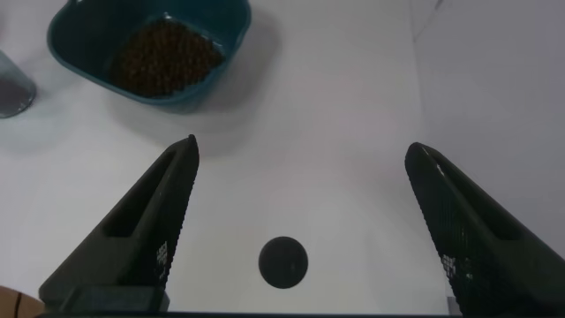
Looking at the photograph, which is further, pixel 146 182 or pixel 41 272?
pixel 41 272

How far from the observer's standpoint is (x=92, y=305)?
0.06 meters

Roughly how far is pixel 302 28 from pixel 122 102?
0.31m

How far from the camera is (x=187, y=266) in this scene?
330 mm

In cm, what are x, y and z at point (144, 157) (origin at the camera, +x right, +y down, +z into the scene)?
(-17.7, -0.6, 37.2)

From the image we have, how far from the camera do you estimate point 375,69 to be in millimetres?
463

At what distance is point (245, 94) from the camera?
1.387 ft

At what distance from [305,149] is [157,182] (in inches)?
12.34

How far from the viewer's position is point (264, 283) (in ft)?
1.08

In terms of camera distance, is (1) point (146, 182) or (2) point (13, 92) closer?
(1) point (146, 182)

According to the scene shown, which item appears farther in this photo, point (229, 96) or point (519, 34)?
point (229, 96)

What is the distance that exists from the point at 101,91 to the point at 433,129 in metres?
0.47

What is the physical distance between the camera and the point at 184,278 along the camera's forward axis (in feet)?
1.06

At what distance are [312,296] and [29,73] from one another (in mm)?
489

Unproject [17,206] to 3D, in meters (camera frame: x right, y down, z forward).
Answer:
(-0.311, 0.052, 0.335)

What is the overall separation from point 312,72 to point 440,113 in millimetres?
194

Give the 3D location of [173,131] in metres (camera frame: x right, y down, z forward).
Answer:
(-0.146, -0.042, 0.390)

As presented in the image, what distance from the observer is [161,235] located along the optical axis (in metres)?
0.09

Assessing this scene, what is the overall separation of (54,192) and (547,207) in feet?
1.68

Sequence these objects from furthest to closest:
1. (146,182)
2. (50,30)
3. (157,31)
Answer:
(157,31) → (50,30) → (146,182)

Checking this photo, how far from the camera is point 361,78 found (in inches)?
17.88

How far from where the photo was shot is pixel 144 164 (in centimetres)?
36.8

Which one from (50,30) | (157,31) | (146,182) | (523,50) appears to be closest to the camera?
(146,182)
